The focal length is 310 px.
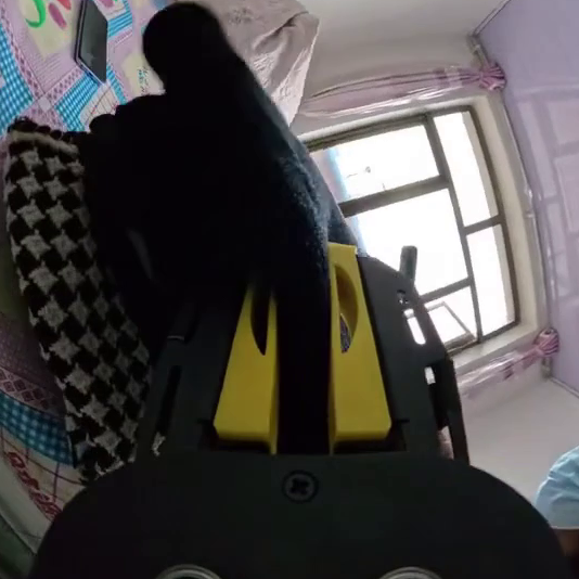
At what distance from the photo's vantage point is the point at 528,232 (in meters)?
2.208

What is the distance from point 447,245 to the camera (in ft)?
8.355

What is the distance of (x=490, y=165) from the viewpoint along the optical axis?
230.6 centimetres

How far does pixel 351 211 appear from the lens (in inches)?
96.17

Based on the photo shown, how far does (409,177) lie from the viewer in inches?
94.73

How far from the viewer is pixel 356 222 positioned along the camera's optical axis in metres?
2.466

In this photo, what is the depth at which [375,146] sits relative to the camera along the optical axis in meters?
2.354

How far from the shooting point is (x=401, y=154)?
7.751 ft

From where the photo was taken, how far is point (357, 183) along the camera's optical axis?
243.1 centimetres

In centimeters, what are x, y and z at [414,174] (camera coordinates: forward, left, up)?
(240.0, -109.8, 99.9)
